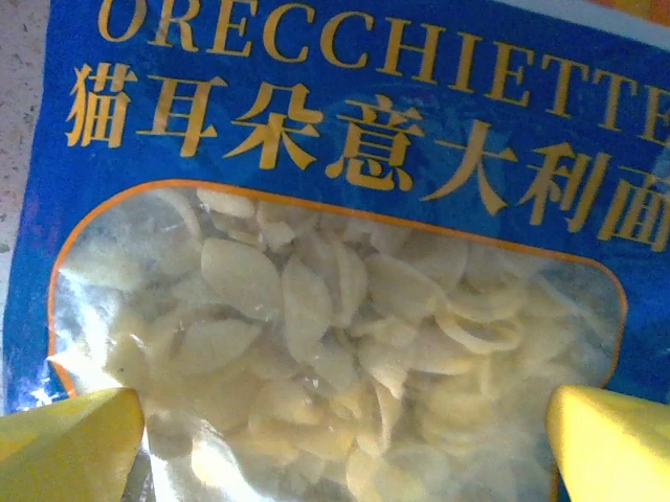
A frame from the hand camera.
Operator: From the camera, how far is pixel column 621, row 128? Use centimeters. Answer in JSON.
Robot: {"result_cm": 8.5}
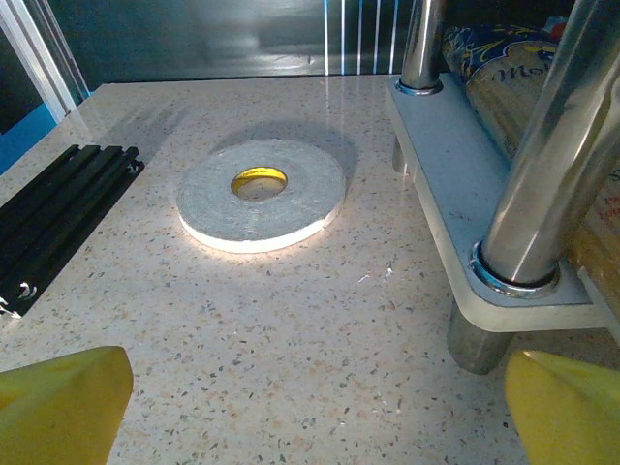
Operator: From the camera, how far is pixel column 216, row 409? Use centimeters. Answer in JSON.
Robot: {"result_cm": 16.9}
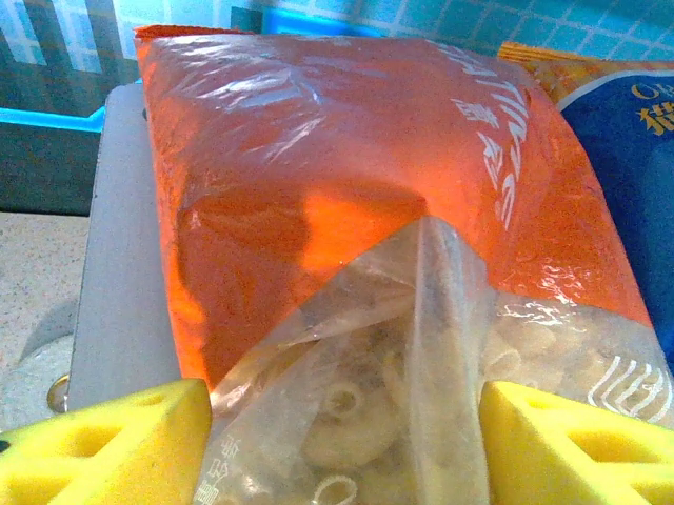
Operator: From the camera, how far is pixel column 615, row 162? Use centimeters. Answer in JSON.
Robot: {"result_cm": 18.0}
